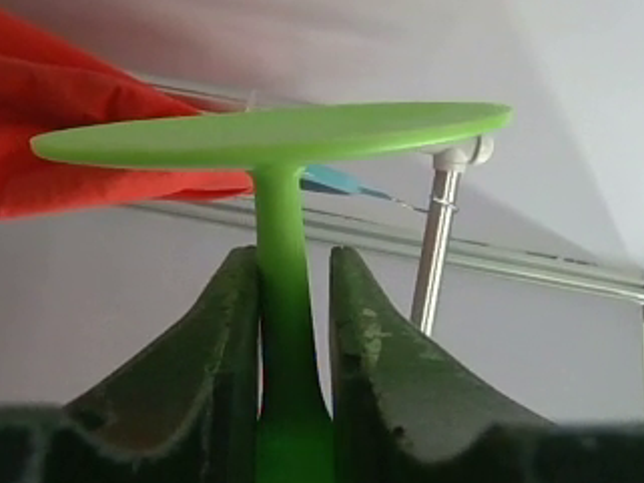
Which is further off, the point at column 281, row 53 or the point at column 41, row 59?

the point at column 281, row 53

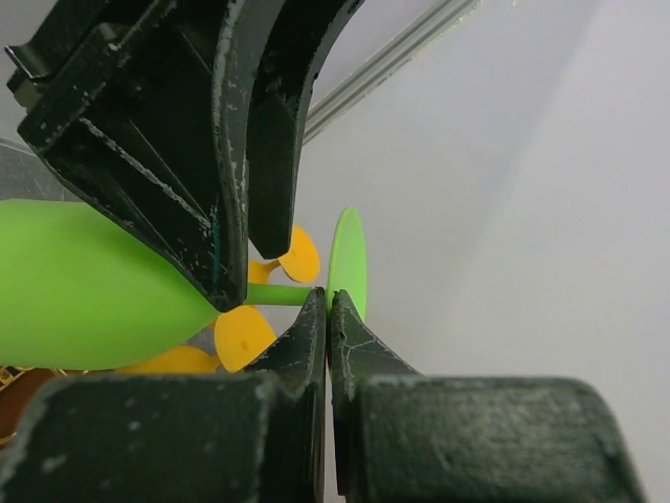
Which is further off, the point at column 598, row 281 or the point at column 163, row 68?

the point at column 598, row 281

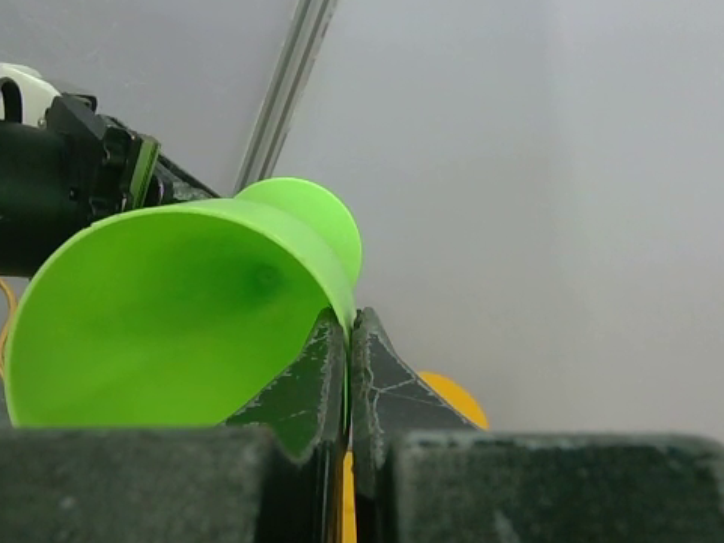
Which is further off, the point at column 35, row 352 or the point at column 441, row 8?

the point at column 441, row 8

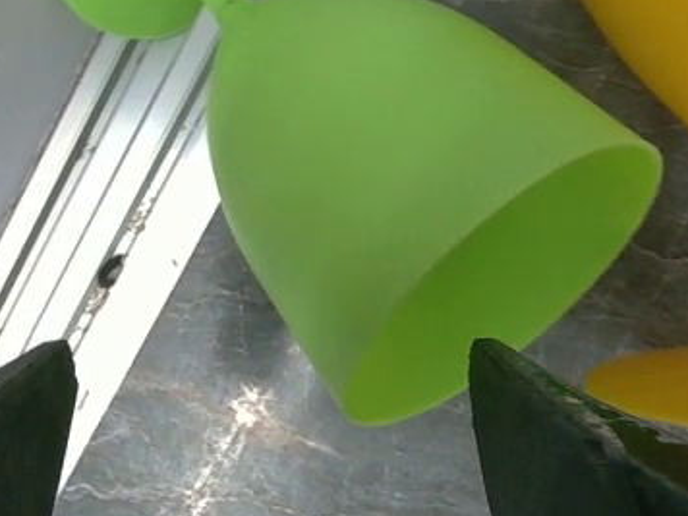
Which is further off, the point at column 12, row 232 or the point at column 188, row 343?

the point at column 12, row 232

